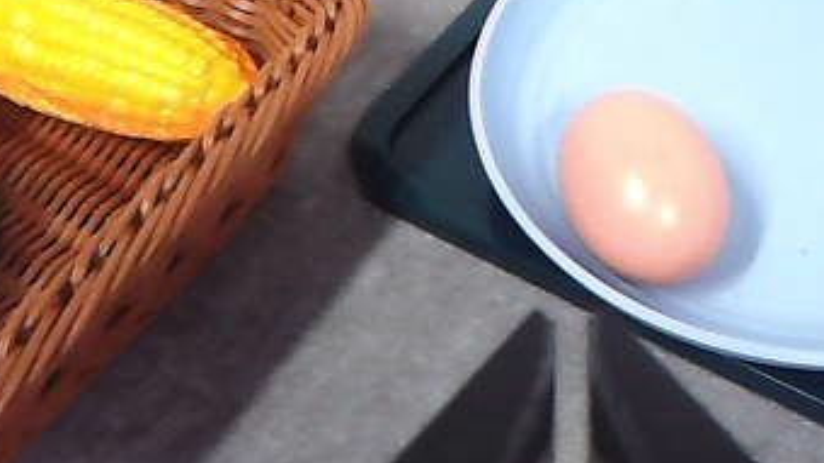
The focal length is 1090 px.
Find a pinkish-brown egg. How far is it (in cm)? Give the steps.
Position in the image: (638, 173)
Endpoints: (573, 116), (714, 257)
Size in pixels = √((714 - 573)² + (257 - 116)²) = 199 px
True size ≈ 5.3 cm
Distance = focal length × true size / size in pixels = 1090 × 5.3 / 199 = 29.0 cm
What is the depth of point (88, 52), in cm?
31.9
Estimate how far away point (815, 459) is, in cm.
27.2
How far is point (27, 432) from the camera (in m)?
0.263
